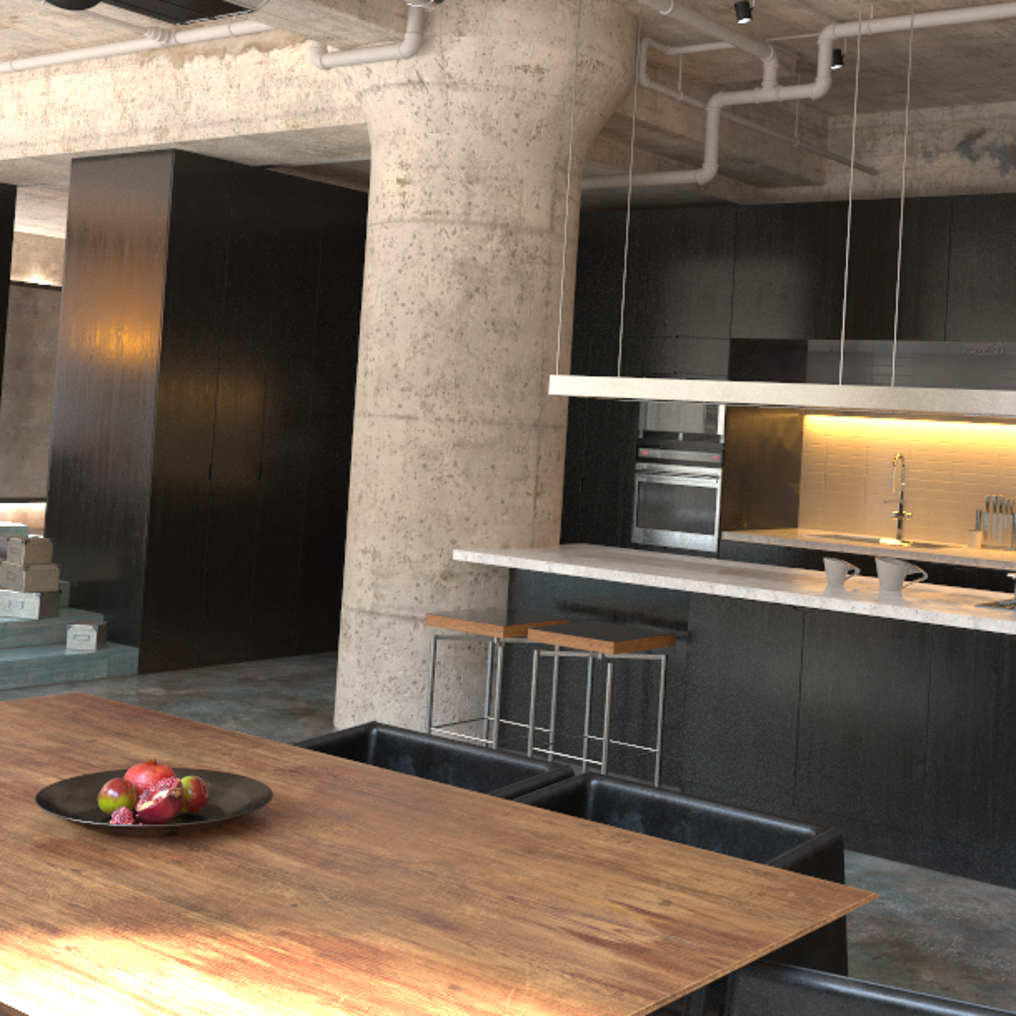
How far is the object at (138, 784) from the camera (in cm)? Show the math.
Opposite edges: (101, 792), (182, 792)
True size ≈ 15.6 cm
Size in pixels = 182 - 101 = 81 px
Focal length ≈ 1480 px
Depth = focal length × true size / size in pixels = 1480 × 15.6 / 81 = 285.0 cm
